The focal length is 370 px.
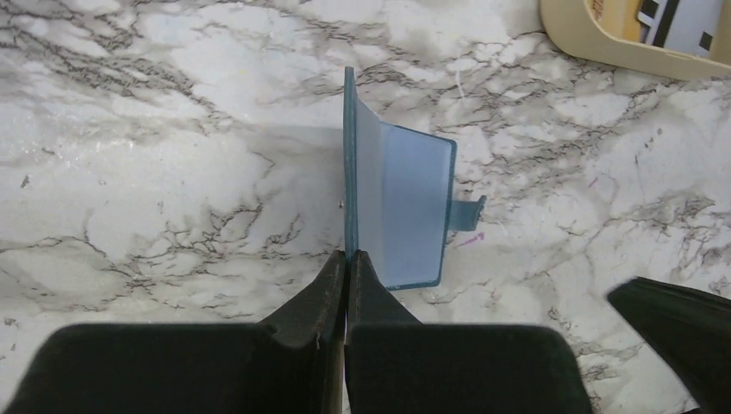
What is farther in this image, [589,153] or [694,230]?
[694,230]

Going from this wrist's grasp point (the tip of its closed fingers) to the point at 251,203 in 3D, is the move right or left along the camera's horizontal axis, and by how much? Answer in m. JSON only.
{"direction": "left", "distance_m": 0.065}

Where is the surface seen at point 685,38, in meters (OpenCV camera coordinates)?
(0.260, -0.142, 0.303)

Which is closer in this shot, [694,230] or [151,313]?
[151,313]

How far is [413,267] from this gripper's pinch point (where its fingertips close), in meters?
0.107

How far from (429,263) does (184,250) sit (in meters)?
0.156

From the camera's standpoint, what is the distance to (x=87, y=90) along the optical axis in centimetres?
19.8

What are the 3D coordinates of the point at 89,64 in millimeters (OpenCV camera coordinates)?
(-149, -78, 197)

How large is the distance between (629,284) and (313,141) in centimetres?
18.0

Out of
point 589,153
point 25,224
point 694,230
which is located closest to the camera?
point 25,224

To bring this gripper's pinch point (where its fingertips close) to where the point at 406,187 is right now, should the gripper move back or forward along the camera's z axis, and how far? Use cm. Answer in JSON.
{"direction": "forward", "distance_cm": 8.4}

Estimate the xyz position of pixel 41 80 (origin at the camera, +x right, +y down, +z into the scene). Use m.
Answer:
(-0.170, -0.068, 0.192)

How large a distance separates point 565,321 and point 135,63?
1.172ft

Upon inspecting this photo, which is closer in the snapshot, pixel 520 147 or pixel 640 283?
pixel 640 283

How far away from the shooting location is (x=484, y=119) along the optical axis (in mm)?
270

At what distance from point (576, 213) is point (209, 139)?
280 mm

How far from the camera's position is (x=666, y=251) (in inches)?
13.33

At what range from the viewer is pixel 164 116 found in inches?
8.27

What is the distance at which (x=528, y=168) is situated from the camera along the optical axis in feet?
0.936

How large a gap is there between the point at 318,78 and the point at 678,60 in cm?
26.2

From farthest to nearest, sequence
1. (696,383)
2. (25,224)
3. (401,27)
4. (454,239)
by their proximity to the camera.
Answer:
(454,239), (401,27), (25,224), (696,383)

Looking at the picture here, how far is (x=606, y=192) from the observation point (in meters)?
0.311

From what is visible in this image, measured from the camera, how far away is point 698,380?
113 mm

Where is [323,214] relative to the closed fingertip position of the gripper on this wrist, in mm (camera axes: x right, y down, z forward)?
(-22, -17, 93)

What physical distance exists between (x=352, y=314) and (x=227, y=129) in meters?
0.173

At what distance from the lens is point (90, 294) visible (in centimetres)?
20.8

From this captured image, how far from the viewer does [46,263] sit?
20.0 cm
